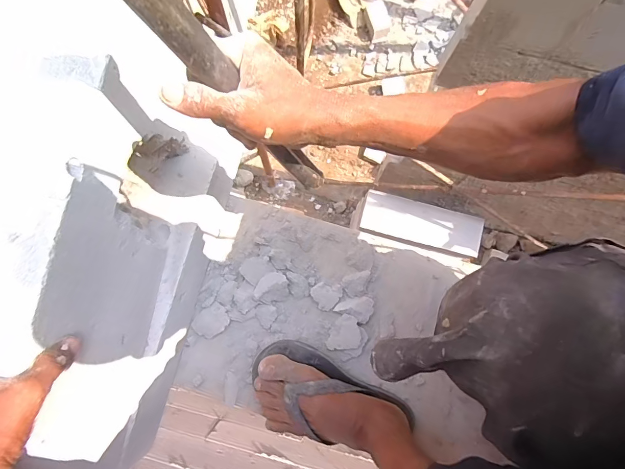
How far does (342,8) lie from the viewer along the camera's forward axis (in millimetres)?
2108

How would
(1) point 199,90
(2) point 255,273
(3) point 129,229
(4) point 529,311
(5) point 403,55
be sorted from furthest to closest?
1. (5) point 403,55
2. (2) point 255,273
3. (3) point 129,229
4. (1) point 199,90
5. (4) point 529,311

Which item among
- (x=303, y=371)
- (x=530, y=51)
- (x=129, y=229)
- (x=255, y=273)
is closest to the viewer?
(x=129, y=229)

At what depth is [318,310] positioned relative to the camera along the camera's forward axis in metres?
0.531

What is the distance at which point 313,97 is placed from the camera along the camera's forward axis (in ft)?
0.867

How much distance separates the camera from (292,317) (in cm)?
53.2

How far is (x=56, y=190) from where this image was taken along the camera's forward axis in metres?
0.280

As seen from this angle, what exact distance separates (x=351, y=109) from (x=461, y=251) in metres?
1.480

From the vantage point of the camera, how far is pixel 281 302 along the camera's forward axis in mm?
532

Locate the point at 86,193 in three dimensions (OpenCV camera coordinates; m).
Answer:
(-0.185, -0.034, 0.295)

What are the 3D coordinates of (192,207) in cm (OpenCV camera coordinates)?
(-18.2, -4.2, 55.0)

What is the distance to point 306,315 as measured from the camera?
534mm

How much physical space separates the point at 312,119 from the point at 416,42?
2151 mm

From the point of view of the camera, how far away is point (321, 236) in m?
0.549

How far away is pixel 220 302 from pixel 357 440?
258mm

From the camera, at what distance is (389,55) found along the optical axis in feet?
6.770

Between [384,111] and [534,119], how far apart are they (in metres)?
0.113

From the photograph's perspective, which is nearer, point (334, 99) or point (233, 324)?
point (334, 99)

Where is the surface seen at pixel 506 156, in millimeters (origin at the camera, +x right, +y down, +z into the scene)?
(156, -63, 290)

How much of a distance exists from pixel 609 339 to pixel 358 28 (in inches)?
90.97

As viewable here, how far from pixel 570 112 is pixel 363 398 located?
36.8cm

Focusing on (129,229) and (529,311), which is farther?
(129,229)
